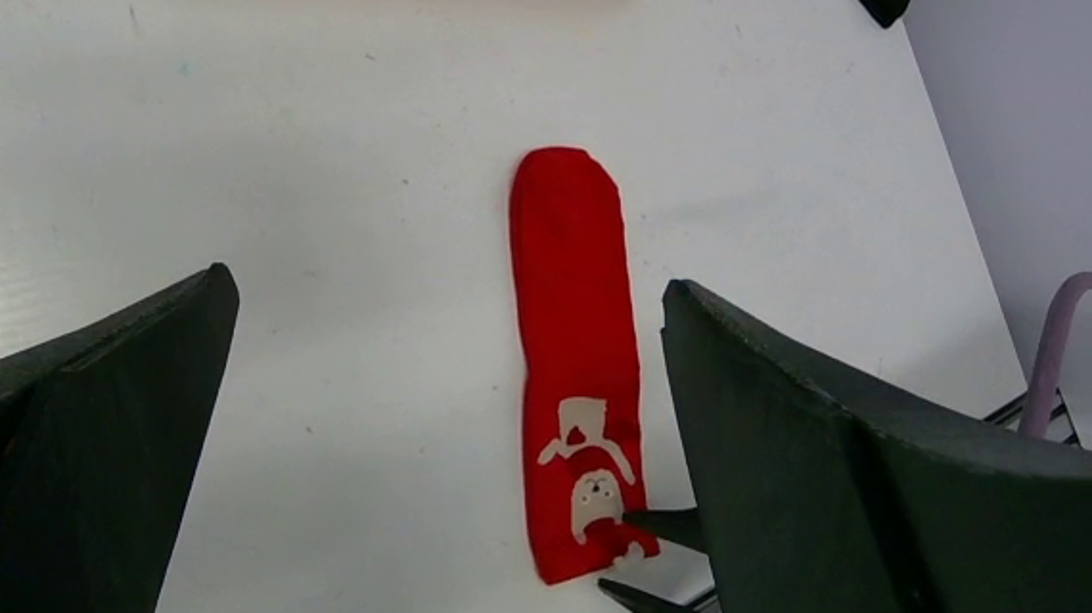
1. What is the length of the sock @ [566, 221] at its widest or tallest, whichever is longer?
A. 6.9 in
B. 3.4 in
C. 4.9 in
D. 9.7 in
D. 9.7 in
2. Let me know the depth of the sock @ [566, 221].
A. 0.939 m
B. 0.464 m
B. 0.464 m
